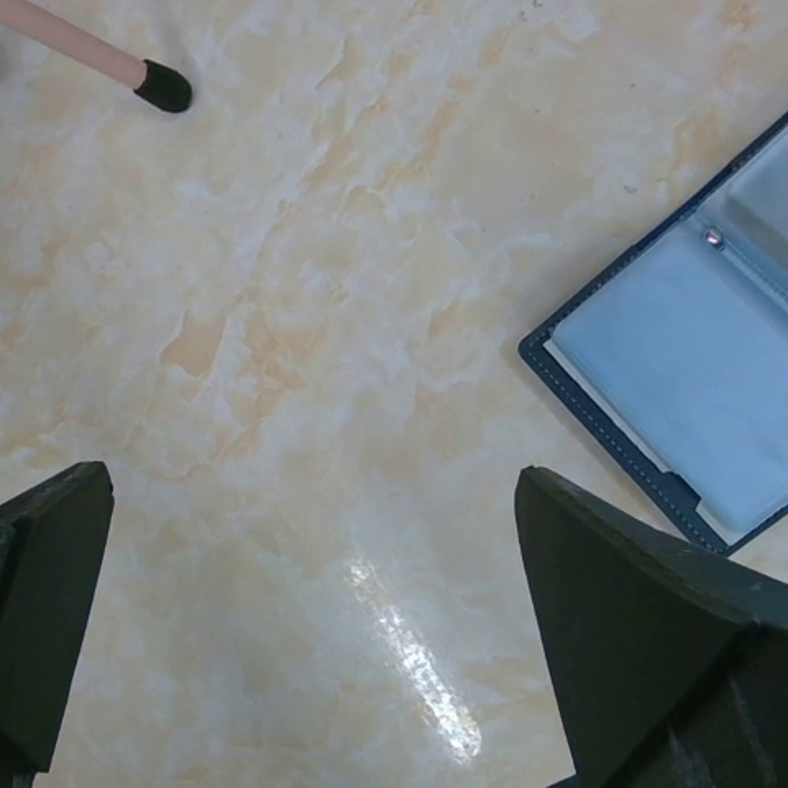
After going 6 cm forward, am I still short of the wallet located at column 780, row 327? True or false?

True

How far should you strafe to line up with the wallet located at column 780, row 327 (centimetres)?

Right: 16.0 cm

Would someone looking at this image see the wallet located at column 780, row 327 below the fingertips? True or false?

False

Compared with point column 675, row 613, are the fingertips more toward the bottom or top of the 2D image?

Top

